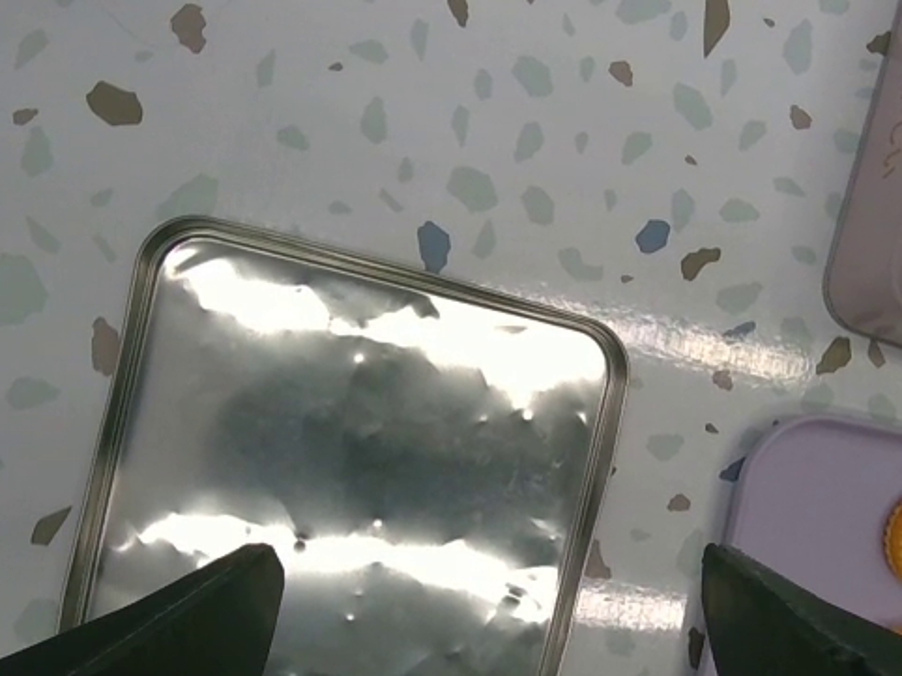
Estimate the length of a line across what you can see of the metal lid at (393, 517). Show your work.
Physical size ≈ 18.7 cm
Edge pixels: (99, 445), (579, 563)
Apparent size = √((579 - 99)² + (563 - 445)²) = 494 px
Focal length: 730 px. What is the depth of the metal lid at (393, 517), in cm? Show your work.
Distance from the camera = focal length · physical size / apparent size = 730 · 18.7 / 494 = 27.6 cm
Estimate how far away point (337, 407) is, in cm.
27.9
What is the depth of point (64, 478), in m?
0.265
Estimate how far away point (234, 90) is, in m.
0.266
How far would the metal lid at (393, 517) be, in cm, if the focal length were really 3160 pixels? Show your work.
Distance from the camera = focal length · physical size / apparent size = 3160 · 18.7 / 494 = 119.6 cm
